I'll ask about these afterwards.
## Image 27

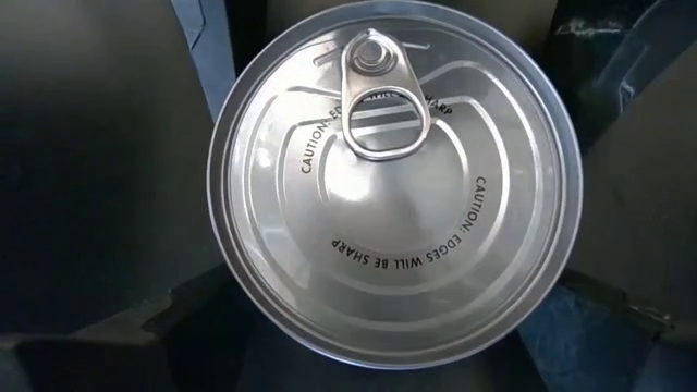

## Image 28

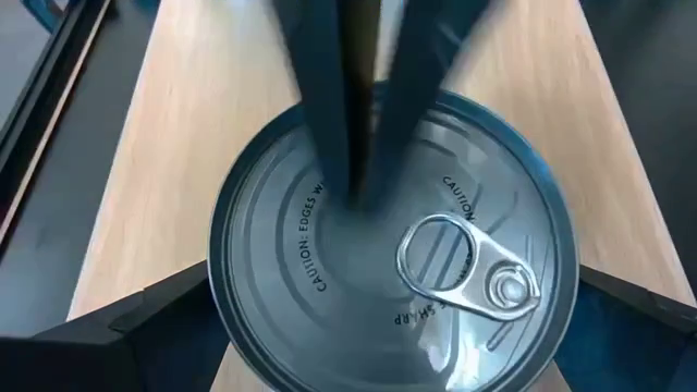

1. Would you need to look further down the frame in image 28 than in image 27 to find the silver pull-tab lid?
yes
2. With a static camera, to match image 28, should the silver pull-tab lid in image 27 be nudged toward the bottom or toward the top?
toward the bottom
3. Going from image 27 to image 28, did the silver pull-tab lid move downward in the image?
yes
